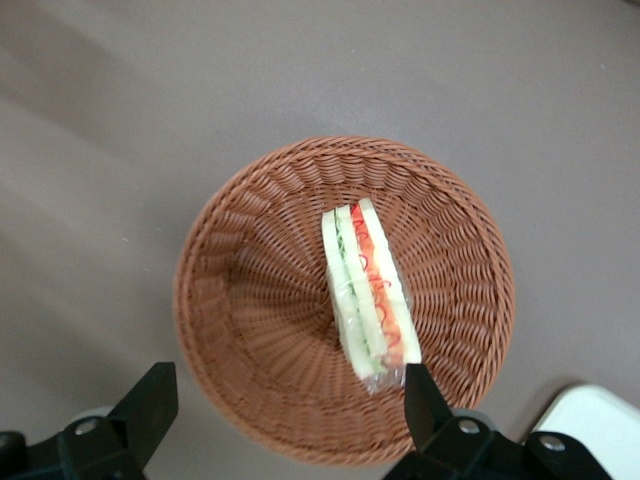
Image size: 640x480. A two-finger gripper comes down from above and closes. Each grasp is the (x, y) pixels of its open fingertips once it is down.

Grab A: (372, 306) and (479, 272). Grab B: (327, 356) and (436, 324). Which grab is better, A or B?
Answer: B

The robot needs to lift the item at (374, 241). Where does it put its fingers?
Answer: [[326, 317], [422, 293]]

